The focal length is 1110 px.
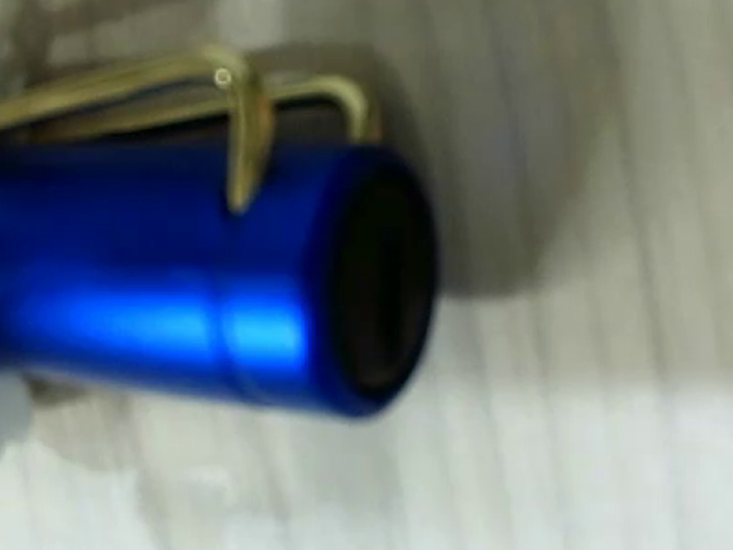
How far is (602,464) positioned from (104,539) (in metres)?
0.03

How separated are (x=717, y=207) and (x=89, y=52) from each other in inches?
1.34

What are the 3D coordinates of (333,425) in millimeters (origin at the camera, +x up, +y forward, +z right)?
(-7, 50, -2)

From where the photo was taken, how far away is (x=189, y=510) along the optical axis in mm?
54

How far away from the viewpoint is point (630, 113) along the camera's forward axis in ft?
0.14

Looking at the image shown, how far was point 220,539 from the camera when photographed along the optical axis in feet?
0.17

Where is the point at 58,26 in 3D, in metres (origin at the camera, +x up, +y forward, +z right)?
(0.014, 0.058, -0.018)

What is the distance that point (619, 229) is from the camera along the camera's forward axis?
0.142ft

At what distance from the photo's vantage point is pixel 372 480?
49mm

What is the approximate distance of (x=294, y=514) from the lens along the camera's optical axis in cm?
5.1

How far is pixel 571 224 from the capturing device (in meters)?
0.04

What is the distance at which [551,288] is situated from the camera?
4.5cm

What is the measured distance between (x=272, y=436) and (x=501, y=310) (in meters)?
0.01

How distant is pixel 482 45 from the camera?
0.05 m

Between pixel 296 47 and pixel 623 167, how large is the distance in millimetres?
17

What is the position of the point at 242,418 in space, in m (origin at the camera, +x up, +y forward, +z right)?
(-0.007, 0.052, -0.006)
